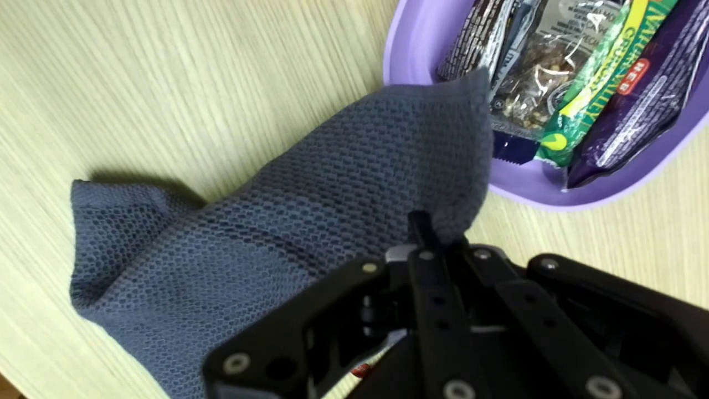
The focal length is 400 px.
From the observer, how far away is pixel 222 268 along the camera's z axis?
0.239 meters

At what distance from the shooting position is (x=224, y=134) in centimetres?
26.8

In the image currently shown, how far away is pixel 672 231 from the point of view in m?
0.291

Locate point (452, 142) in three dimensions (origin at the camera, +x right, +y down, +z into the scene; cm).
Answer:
(3.9, -2.2, 16.7)

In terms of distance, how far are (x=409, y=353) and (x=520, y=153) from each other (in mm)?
180

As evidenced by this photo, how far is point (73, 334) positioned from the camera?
345 mm

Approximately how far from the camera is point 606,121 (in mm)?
227

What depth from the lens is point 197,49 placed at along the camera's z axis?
24.6 centimetres

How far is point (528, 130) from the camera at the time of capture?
0.730 ft

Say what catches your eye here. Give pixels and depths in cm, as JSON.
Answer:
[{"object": "purple tray", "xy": [554, 200], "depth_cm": 25.4}]

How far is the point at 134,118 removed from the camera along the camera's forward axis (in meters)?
0.265

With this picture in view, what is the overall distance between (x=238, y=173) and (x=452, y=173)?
0.166 m

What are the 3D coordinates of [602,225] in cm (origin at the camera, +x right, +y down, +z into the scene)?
(17.6, 2.2, 29.0)

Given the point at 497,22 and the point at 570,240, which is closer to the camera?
the point at 497,22

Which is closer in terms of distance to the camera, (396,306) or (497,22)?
(396,306)

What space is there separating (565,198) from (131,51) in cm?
28.4

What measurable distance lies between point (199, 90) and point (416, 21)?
14.1cm

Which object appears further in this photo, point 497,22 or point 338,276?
point 497,22
